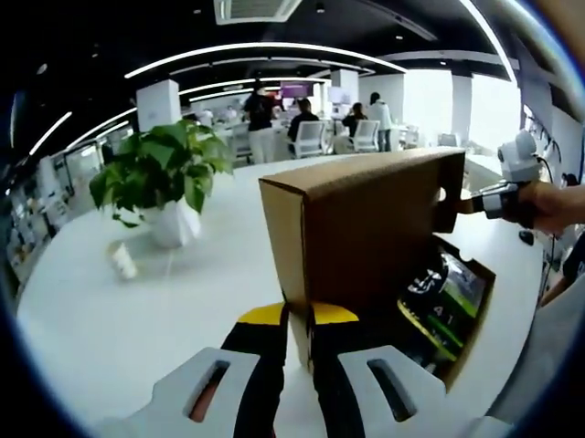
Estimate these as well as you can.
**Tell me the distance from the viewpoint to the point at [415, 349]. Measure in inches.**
Looks like 6.4 in.

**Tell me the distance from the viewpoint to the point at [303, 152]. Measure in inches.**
Looks like 105.2 in.

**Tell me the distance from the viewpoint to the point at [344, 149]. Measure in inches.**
Looks like 128.5 in.

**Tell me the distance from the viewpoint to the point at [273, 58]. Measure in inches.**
Looks like 150.2 in.

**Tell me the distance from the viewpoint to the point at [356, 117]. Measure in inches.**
Looks like 112.8 in.

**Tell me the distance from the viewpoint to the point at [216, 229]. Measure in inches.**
Looks like 19.0 in.

